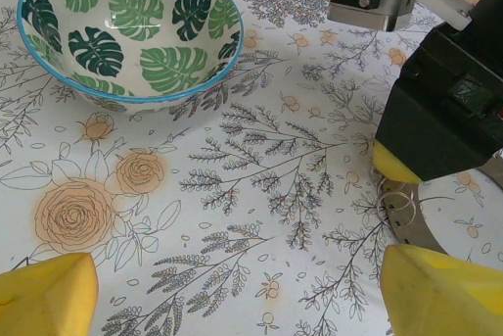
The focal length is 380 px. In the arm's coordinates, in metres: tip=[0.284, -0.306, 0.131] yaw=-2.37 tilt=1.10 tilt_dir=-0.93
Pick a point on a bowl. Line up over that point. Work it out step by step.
Bowl: at (125, 24)
Spot straight below the gripper: (179, 334)
Error right in the picture ≈ -0.054 m
Error up in the picture ≈ 0.185 m
Picture right, in the arm's axes = (cos(yaw), sin(yaw)) = (cos(-2.37), sin(-2.37)) = (-0.717, -0.697)
Picture up, in the arm's axes = (-sin(yaw), cos(yaw)) = (0.697, -0.717)
Move = error right * picture right + error up * picture up = -0.054 * (-0.717, -0.697) + 0.185 * (0.697, -0.717) = (0.168, -0.095) m
Target = tip + move = (0.284, -0.306) + (0.168, -0.095) = (0.452, -0.401) m
Length of the move = sqrt(0.168^2 + (-0.095)^2) = 0.193 m
Lined up before moving (within 0.02 m)? 0.193 >= 0.02, so no
